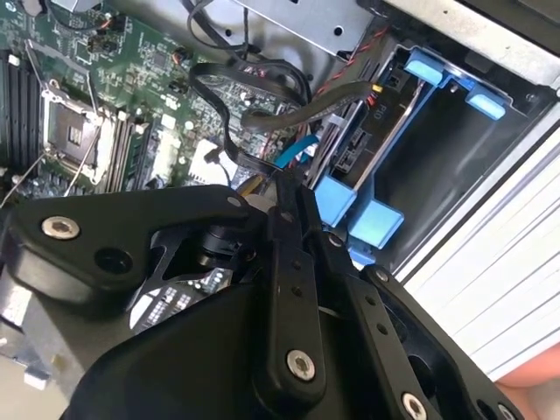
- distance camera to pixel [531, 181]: 31 cm
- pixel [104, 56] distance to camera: 33 cm
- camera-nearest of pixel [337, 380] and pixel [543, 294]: pixel [337, 380]
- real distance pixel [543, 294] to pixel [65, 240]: 45 cm
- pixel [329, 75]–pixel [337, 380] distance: 27 cm
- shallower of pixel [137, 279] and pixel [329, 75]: pixel [137, 279]
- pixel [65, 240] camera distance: 7 cm
